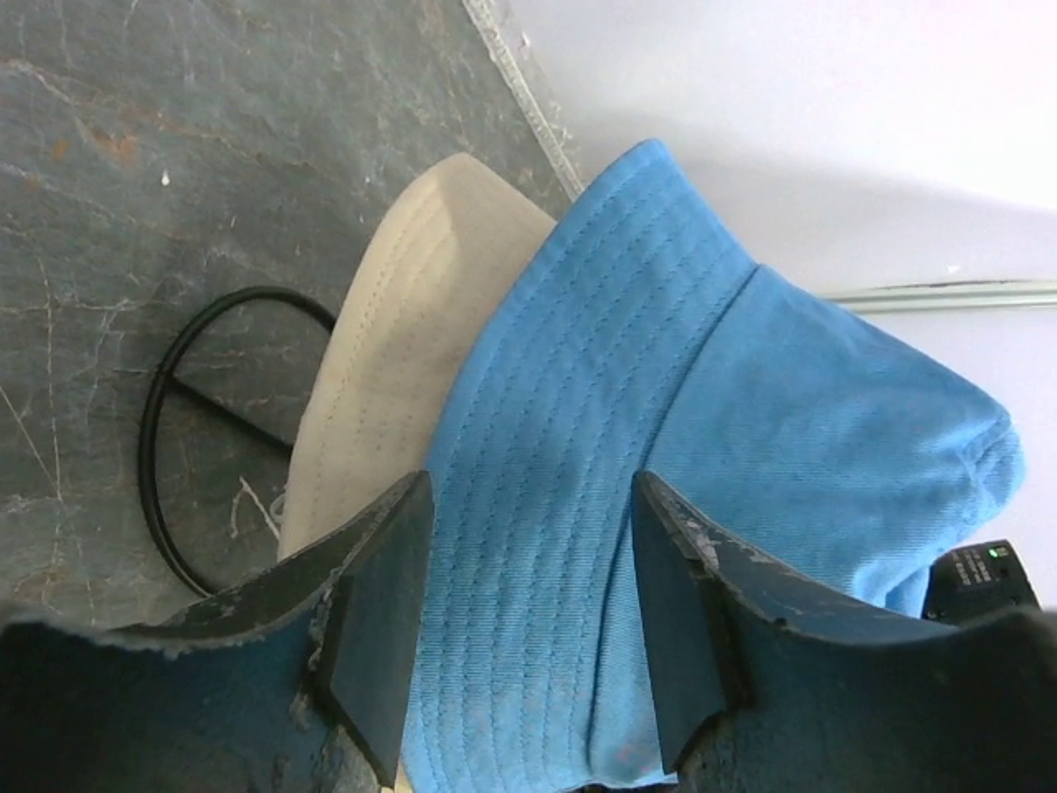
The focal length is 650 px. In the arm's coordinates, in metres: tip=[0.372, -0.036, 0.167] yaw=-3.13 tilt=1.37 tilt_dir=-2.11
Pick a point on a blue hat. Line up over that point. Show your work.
Blue hat: pixel (644, 346)
Going straight down, the gripper lands at: (329, 478)
Offset right in the image ~ 0.032 m
Offset up in the image ~ 0.036 m
Image right, in the arm's axes = (cos(yaw), sin(yaw)) = (cos(-3.13), sin(-3.13)) = (-1.000, -0.012)
Image up, in the arm's axes = (-sin(yaw), cos(yaw)) = (0.012, -1.000)
Move = offset right * image right + offset up * image up = 0.032 * (-1.000, -0.012) + 0.036 * (0.012, -1.000) = (-0.032, -0.036) m
Goal = tip + move = (0.372, -0.036) + (-0.032, -0.036) = (0.340, -0.072) m
Distance to move = sqrt((-0.032)**2 + (-0.036)**2) = 0.048 m
Lined up before moving (within 0.02 m)? 0.048 >= 0.02, so no
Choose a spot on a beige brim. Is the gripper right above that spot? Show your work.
Beige brim: pixel (459, 232)
Going straight down, the gripper lands at: (329, 478)
Offset right in the image ~ 0.031 m
Offset up in the image ~ 0.075 m
Image right, in the arm's axes = (cos(yaw), sin(yaw)) = (cos(-3.13), sin(-3.13)) = (-1.000, -0.012)
Image up, in the arm's axes = (-sin(yaw), cos(yaw)) = (0.012, -1.000)
Move = offset right * image right + offset up * image up = 0.031 * (-1.000, -0.012) + 0.075 * (0.012, -1.000) = (-0.030, -0.075) m
Goal = tip + move = (0.372, -0.036) + (-0.030, -0.075) = (0.342, -0.111) m
Distance to move = sqrt((-0.030)**2 + (-0.075)**2) = 0.081 m
Lined up (within 0.02 m)? 0.081 >= 0.02, so no
